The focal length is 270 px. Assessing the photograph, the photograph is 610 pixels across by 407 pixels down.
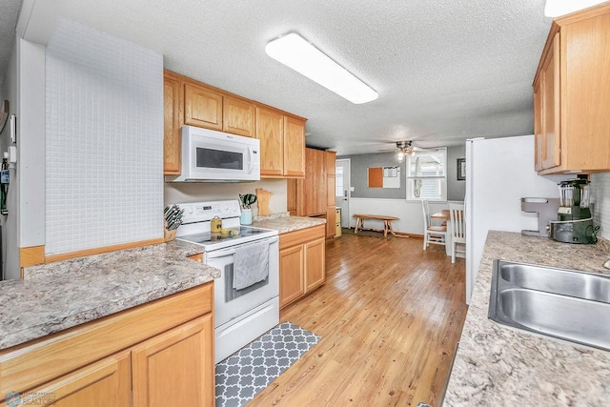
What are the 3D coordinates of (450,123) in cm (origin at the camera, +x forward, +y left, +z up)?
(371, -202, 111)

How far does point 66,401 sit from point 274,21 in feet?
6.09

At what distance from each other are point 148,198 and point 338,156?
247 inches

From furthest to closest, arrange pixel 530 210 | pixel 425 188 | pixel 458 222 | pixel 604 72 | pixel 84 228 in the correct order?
pixel 425 188
pixel 458 222
pixel 530 210
pixel 84 228
pixel 604 72

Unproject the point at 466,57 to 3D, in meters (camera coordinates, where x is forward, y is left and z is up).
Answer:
(1.83, -1.11, 1.00)

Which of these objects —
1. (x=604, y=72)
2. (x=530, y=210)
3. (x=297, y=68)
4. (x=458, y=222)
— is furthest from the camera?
(x=458, y=222)

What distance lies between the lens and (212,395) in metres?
1.40

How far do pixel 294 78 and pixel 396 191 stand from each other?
5163mm

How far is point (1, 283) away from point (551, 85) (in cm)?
295

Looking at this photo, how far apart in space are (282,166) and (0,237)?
2693 mm

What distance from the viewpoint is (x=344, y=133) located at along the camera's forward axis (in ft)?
14.6

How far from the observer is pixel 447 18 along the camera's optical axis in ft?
4.64

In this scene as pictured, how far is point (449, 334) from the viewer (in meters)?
2.28

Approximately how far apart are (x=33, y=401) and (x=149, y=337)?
0.35 meters

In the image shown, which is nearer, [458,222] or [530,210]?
[530,210]

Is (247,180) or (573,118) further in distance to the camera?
(247,180)

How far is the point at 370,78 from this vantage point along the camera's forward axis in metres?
2.18

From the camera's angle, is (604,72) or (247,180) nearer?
(604,72)

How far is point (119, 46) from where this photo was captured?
1.61m

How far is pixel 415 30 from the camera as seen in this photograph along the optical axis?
1524mm

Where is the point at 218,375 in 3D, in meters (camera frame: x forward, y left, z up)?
(1.83, 0.59, -1.17)

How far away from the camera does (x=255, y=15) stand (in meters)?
1.38

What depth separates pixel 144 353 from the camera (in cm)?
112
